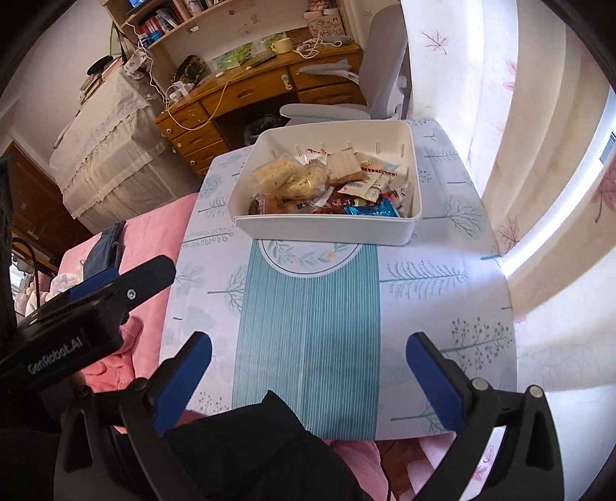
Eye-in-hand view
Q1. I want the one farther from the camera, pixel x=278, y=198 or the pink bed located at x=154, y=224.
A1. pink bed located at x=154, y=224

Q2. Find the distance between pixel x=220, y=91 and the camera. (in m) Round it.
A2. 0.90

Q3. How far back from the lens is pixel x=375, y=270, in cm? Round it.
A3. 37

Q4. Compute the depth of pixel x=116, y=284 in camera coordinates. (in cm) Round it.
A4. 9

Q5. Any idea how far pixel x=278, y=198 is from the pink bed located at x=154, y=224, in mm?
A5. 700

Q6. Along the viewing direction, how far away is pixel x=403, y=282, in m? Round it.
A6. 0.35

